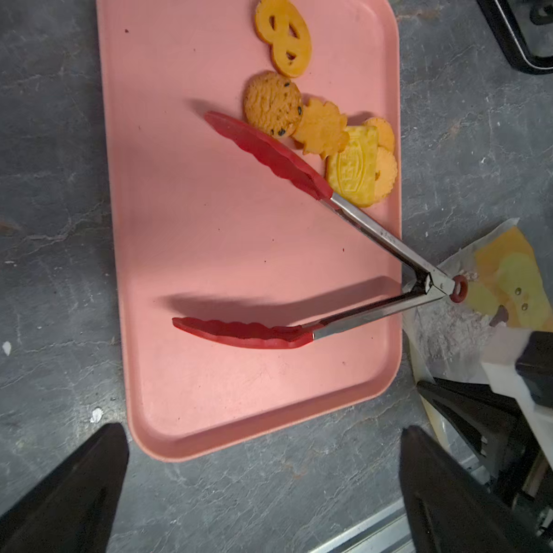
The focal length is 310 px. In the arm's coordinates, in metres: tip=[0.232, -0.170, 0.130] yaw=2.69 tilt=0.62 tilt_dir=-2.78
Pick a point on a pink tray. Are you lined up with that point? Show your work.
Pink tray: pixel (196, 382)
Spot straight below the gripper: (179, 346)
Offset right in the picture ≈ 0.010 m
Offset up in the picture ≈ -0.024 m
Picture right, in the arm's axes = (cos(yaw), sin(yaw)) = (cos(2.69), sin(2.69)) = (-0.900, 0.436)
Picture up, in the arm's axes = (-sin(yaw), cos(yaw)) = (-0.436, -0.900)
Move = offset right * picture right + offset up * picture up = 0.010 * (-0.900, 0.436) + (-0.024) * (-0.436, -0.900) = (0.001, 0.026) m
Target = tip + move = (0.232, -0.170) + (0.001, 0.026) = (0.233, -0.144) m
Length of the move = sqrt(0.001^2 + 0.026^2) = 0.026 m
Lined up (within 0.02 m)? 0.026 >= 0.02, so no
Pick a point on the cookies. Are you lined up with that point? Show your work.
Cookies: pixel (273, 103)
Spot straight below the gripper: (179, 346)
Offset right in the picture ≈ 0.060 m
Offset up in the picture ≈ 0.149 m
Picture right, in the arm's axes = (cos(yaw), sin(yaw)) = (cos(2.69), sin(2.69)) = (-0.900, 0.436)
Picture up, in the arm's axes = (-sin(yaw), cos(yaw)) = (-0.436, -0.900)
Move = offset right * picture right + offset up * picture up = 0.060 * (-0.900, 0.436) + 0.149 * (-0.436, -0.900) = (-0.119, -0.108) m
Target = tip + move = (0.232, -0.170) + (-0.119, -0.108) = (0.113, -0.278) m
Length of the move = sqrt((-0.119)^2 + (-0.108)^2) = 0.161 m
Lined up (within 0.02 m)? 0.161 >= 0.02, so no
